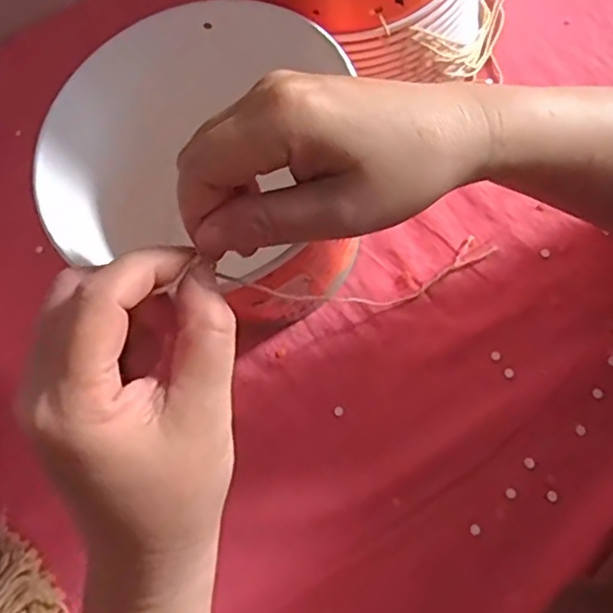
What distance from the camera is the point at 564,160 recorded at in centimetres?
24.8

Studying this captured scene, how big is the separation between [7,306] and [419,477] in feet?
1.007

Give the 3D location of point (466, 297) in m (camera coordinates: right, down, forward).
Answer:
(0.099, -0.007, 0.384)

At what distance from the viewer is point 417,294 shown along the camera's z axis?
0.390 metres

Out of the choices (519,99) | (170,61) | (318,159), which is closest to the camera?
(318,159)

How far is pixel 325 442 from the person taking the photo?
38.1cm

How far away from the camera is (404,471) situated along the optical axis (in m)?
0.367

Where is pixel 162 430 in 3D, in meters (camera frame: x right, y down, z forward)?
(-0.047, 0.040, 0.221)

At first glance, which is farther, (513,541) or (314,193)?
(513,541)

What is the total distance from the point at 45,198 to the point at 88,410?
139 mm

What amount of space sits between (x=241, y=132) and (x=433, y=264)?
216mm

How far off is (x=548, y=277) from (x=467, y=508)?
0.141 metres

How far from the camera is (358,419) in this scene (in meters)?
0.380

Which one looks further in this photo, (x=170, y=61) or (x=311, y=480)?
(x=311, y=480)

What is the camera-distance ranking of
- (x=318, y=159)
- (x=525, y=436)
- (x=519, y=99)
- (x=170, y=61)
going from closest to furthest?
(x=318, y=159) → (x=519, y=99) → (x=170, y=61) → (x=525, y=436)

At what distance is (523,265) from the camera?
1.261 feet

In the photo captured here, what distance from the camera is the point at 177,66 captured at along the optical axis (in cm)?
32.9

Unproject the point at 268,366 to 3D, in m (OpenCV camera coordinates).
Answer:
(-0.023, 0.034, 0.398)

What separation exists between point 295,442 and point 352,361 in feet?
0.186

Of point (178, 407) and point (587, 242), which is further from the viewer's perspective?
point (587, 242)

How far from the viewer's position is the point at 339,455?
0.377 metres

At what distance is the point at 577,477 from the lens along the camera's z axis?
34.9 cm

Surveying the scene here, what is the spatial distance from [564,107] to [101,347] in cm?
20.2
